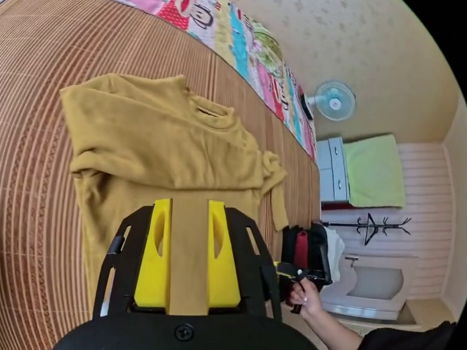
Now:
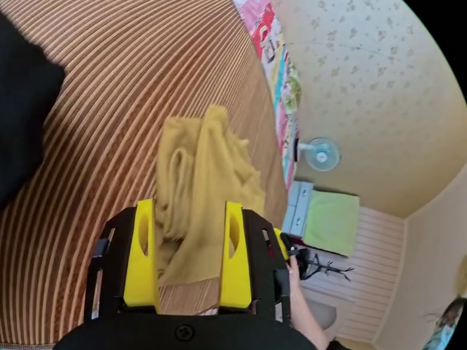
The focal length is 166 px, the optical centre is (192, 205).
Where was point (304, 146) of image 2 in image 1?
[312, 100]
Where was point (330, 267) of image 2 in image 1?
[387, 225]
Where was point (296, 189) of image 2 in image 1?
[326, 149]
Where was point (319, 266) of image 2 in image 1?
[375, 227]
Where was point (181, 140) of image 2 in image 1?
moved
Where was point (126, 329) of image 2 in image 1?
on the gripper
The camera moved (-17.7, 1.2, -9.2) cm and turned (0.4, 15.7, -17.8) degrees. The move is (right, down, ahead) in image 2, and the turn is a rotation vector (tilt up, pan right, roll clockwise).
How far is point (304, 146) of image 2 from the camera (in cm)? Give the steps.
Match in image 1: (312, 100)
Lens distortion: too large to triangulate
Estimated depth ≈ 126.8 cm
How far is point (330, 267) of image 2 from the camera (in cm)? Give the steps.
Match in image 1: (387, 225)
Lens distortion: too large to triangulate
Estimated depth ≈ 169.7 cm
